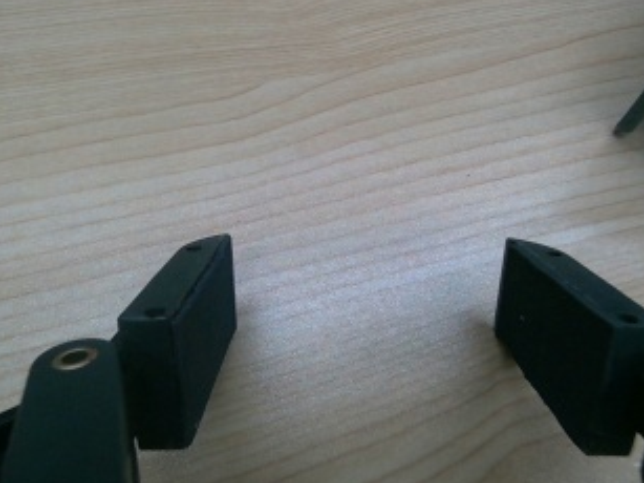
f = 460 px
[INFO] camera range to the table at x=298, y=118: 14.2 cm
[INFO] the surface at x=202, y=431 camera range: 9.8 cm
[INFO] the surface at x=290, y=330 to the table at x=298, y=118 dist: 6.8 cm
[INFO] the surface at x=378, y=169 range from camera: 13.3 cm
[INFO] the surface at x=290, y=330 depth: 10.9 cm
